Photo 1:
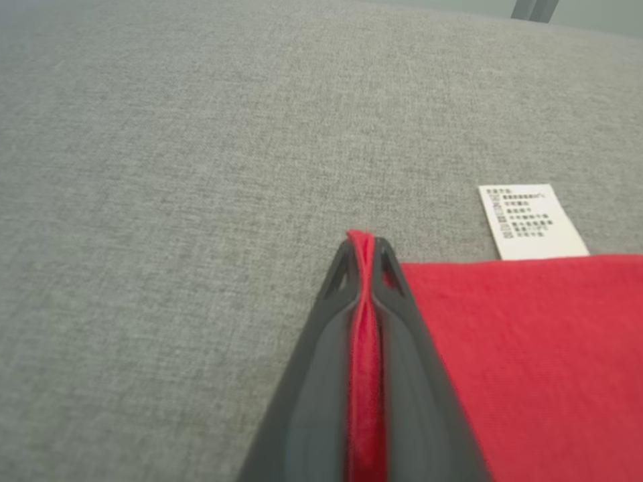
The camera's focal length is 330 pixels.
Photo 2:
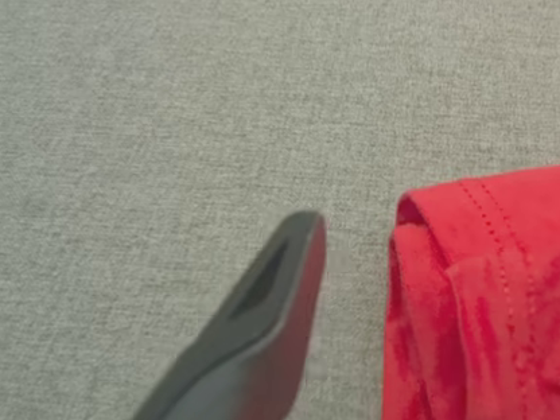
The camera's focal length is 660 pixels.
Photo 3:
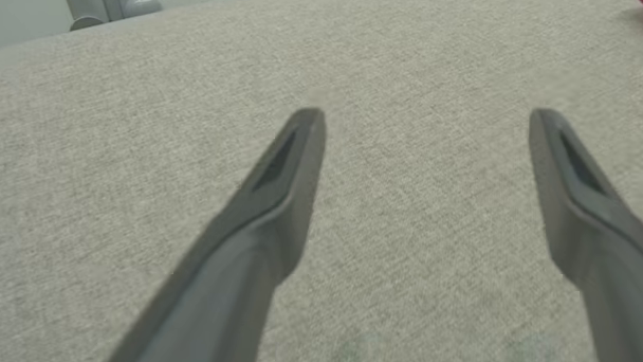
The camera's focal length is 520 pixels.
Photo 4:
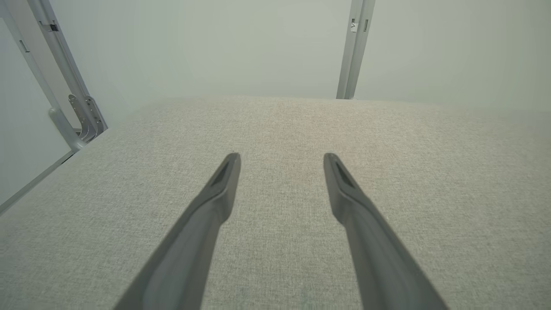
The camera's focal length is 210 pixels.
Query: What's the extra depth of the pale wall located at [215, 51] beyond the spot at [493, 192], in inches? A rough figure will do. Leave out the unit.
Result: 19
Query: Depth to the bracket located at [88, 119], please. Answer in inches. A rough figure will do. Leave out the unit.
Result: 33
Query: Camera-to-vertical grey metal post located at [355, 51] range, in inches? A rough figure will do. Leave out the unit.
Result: 28
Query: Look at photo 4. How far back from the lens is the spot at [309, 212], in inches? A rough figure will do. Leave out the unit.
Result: 8
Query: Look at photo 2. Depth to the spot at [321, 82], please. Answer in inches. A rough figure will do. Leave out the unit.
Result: 9
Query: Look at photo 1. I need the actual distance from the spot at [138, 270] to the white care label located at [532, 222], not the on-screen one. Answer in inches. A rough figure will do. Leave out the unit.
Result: 5
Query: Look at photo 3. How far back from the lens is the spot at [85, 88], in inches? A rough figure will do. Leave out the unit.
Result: 10
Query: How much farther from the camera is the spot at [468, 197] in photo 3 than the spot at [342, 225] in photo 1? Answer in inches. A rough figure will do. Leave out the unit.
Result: 3
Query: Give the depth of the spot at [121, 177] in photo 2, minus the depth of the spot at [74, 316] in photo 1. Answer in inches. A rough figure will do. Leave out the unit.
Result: 5
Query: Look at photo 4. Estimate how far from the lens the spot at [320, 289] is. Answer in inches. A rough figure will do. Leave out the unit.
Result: 6
